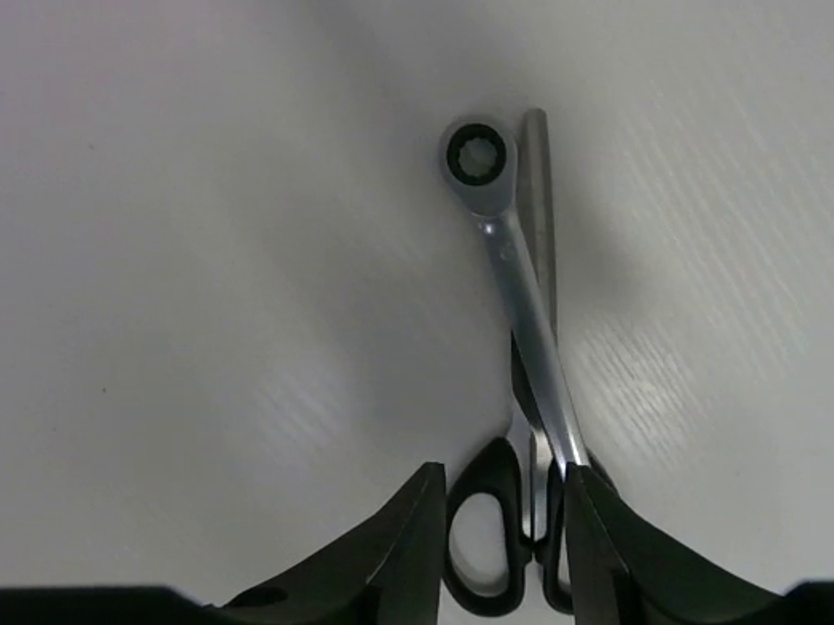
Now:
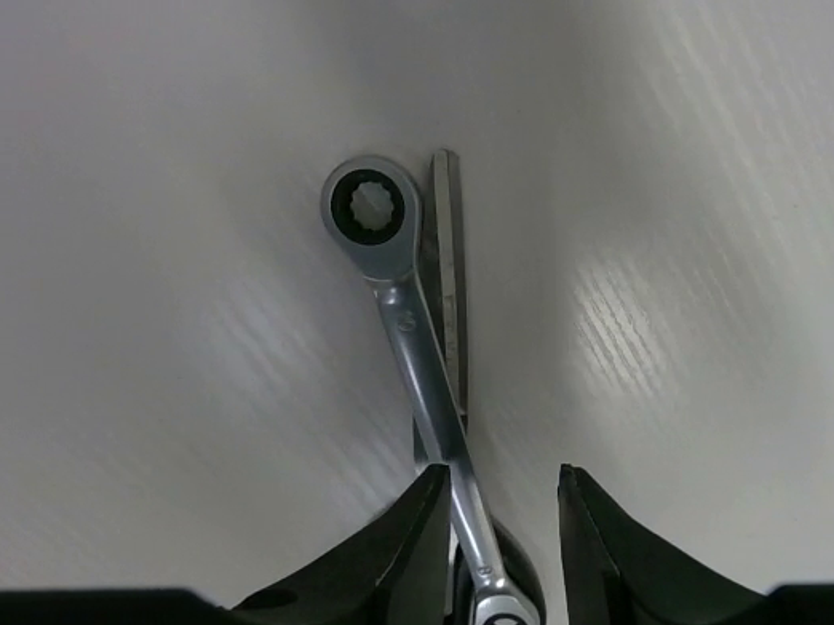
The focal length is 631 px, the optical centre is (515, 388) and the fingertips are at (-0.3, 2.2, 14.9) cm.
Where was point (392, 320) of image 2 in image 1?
[494, 251]
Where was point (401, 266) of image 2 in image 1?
[503, 202]
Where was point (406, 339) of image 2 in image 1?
[506, 266]
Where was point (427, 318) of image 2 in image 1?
[524, 249]
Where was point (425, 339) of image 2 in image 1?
[523, 267]
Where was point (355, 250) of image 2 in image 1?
[465, 191]
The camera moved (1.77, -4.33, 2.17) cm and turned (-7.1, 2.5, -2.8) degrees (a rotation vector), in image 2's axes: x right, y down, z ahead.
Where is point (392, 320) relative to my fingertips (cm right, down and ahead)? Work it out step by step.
In image 1: (494, 251)
Lens distortion: small
Corrected for the turn = (494, 251) rotated by (7.1, -2.5, 2.8) degrees = (474, 164)
Parallax in y = 164 - 320 = -156 px
Pixels from centre = 164 - 388 = -224 px
Depth = (focal length * move down - pixels from centre * move ahead) / parallax = (631 * (-4.33) - (-224) * 2.17) / (-156) = (-2732.23 - (-486.08)) / (-156) = -2246.15 / (-156) = 14.4 cm
Right of the camera = (x - centre x) * depth / focal length = (392 - 515) * 14.4 / 631 = -2.8 cm
Down from the camera = (y - centre y) * depth / focal length = (320 - 388) * 14.4 / 631 = -1.6 cm
From the fingertips = (right, down, depth) - fingertips = (-2.8, -1.6, 14.4) - (-0.3, 2.2, 14.9) = (-2.5, -3.8, -0.5) cm
Between the fingers? no
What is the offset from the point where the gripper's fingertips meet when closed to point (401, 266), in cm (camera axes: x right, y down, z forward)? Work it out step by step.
In image 1: (503, 202)
Lens distortion: small
Corrected for the turn = (503, 202) rotated by (7.1, -2.5, 2.8) degrees = (486, 112)
Parallax in y = 112 - 266 = -154 px
Pixels from centre = 112 - 388 = -276 px
Depth = (focal length * move down - pixels from centre * move ahead) / parallax = (631 * (-4.33) - (-276) * 2.17) / (-154) = (-2732.23 - (-598.92)) / (-154) = -2133.31 / (-154) = 13.9 cm
Right of the camera = (x - centre x) * depth / focal length = (401 - 515) * 13.9 / 631 = -2.5 cm
Down from the camera = (y - centre y) * depth / focal length = (266 - 388) * 13.9 / 631 = -2.7 cm
From the fingertips = (right, down, depth) - fingertips = (-2.5, -2.7, 13.9) - (-0.3, 2.2, 14.9) = (-2.2, -4.9, -1.0) cm
Between the fingers? no
